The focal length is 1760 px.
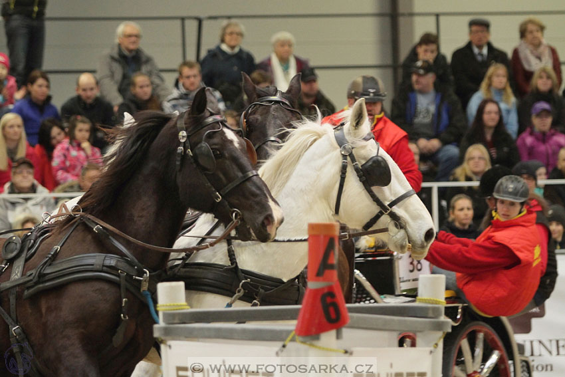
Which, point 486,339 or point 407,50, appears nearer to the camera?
point 486,339

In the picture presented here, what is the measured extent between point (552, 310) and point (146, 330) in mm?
7129

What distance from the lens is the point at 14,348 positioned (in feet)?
26.5

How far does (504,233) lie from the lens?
11805 millimetres

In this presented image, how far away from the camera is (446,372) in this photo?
12.0 m

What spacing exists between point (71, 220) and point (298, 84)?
3563 millimetres

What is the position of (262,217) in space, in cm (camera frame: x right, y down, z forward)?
(-9, 13, 801)

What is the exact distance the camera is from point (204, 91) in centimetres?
822

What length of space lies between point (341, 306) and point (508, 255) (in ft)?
20.5

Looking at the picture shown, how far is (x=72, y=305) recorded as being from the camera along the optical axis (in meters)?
7.99

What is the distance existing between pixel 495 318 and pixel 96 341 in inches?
215

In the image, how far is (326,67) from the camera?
2441 cm

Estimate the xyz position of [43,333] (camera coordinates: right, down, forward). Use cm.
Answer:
(-109, 66, 806)

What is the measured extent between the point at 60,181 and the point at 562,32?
1064cm

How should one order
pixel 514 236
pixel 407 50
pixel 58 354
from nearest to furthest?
1. pixel 58 354
2. pixel 514 236
3. pixel 407 50

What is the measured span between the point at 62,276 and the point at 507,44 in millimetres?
18332

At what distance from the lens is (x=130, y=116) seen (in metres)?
9.41

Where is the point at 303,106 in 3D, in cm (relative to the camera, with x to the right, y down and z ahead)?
(22, -87, 1880)

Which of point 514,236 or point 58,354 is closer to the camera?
point 58,354

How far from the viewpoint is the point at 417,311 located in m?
6.32

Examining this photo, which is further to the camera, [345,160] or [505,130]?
[505,130]

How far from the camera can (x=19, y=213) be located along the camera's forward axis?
1541 centimetres

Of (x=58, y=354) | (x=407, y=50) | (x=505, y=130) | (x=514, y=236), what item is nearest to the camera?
(x=58, y=354)
